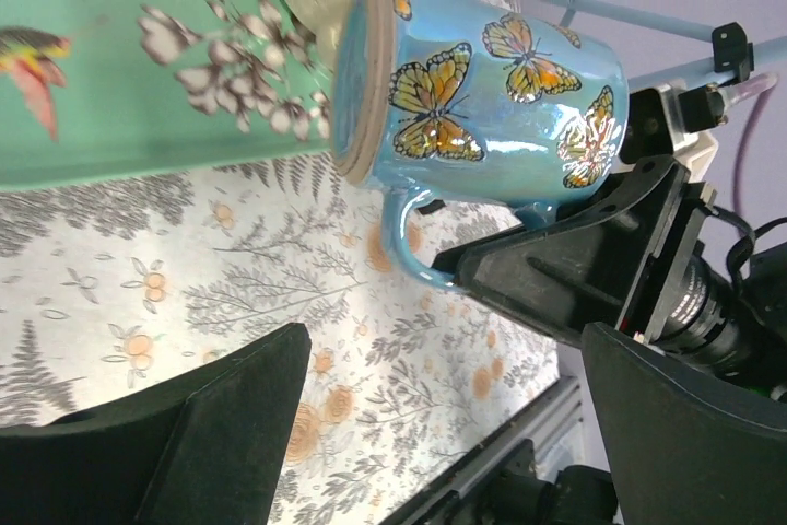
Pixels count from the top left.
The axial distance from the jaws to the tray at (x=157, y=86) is 17.3 centimetres.
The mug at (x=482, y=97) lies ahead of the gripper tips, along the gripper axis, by 7.7 centimetres.
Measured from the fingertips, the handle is 6.6 centimetres away.
